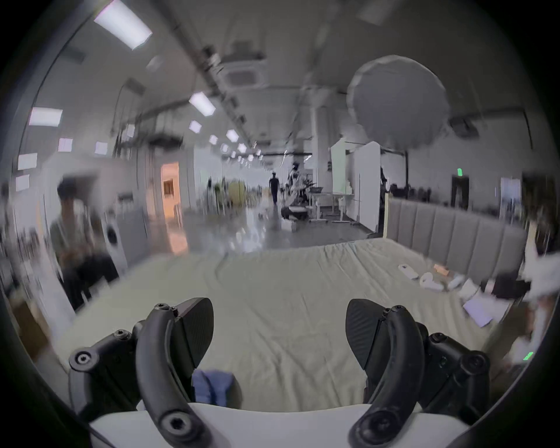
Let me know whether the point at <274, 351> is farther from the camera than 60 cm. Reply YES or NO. NO
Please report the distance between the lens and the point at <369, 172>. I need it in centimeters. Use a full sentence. Along the camera's viewing axis, the point at <369, 172> is 286.4 cm out.
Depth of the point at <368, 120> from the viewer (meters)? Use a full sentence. The distance between the lens and the point at <368, 120> is 1.072 m.
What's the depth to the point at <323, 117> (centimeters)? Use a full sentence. Relative to the camera, the point at <323, 117> sits at a depth of 516.6 cm.
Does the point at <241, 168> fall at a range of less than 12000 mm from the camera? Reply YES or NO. YES
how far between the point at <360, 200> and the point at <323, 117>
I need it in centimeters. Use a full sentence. In the real scene, the point at <360, 200> and the point at <323, 117> are separated by 382.4 cm, point to point.
